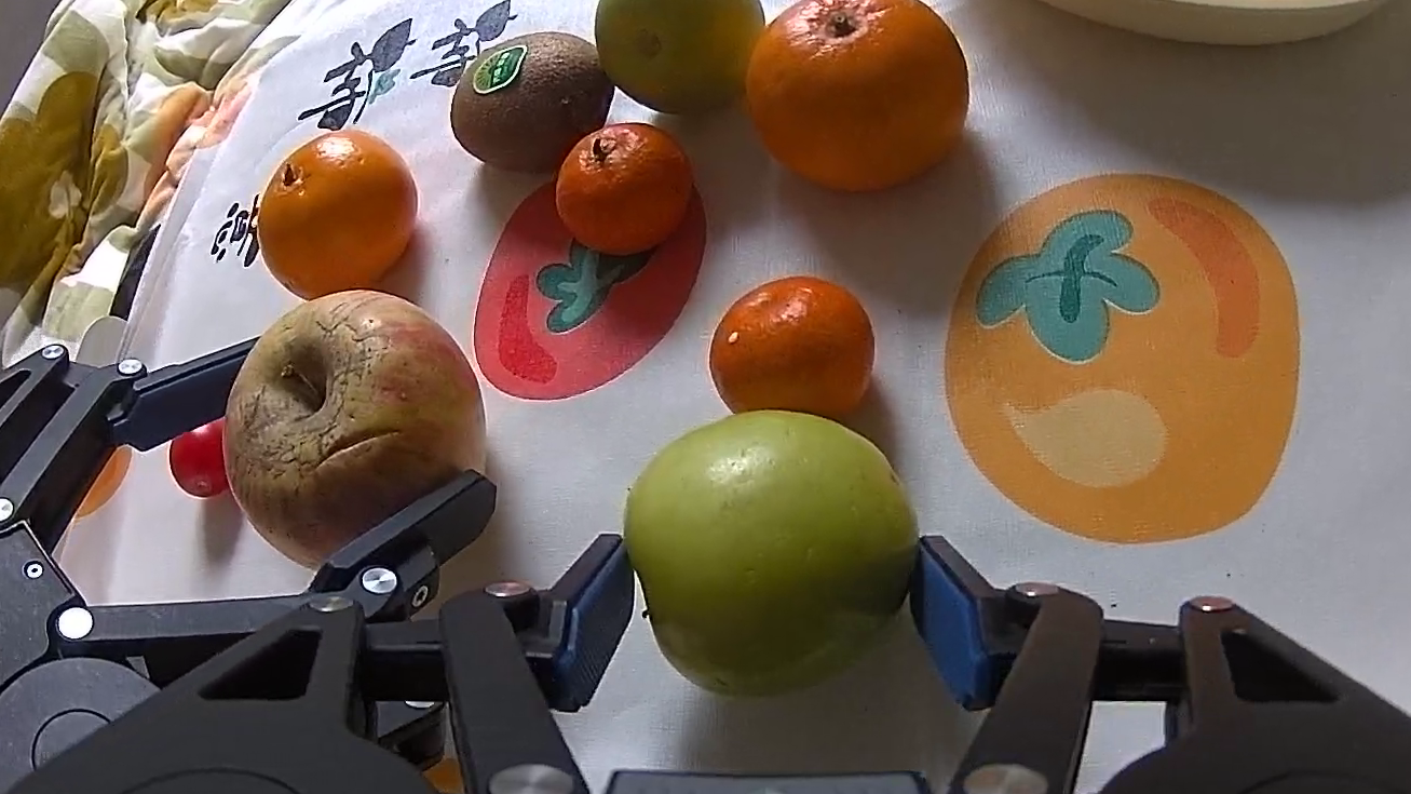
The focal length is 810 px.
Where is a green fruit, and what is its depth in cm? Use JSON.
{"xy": [768, 528], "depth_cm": 12.2}
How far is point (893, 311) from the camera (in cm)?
19.9
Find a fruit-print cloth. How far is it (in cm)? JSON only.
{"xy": [1296, 344], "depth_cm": 16.3}
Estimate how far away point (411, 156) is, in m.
0.295
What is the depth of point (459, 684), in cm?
7.3
